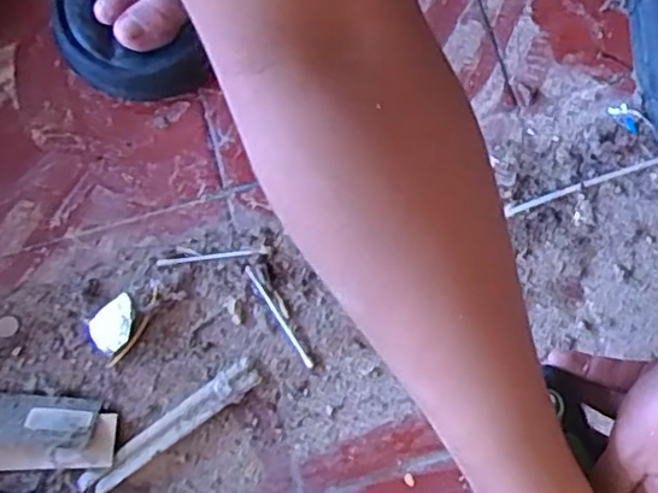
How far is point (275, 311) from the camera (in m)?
0.45
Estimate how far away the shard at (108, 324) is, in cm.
44.6
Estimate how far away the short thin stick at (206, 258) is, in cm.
45.8
